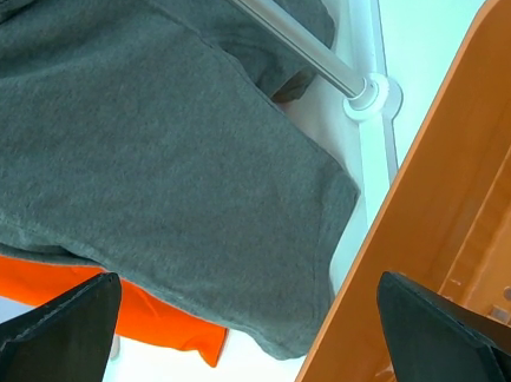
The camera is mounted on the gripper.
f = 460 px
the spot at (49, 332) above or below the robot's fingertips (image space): below
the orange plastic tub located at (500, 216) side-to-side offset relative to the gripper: right by 20 centimetres
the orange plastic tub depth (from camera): 37 centimetres
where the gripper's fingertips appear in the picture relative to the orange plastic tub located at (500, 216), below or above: below
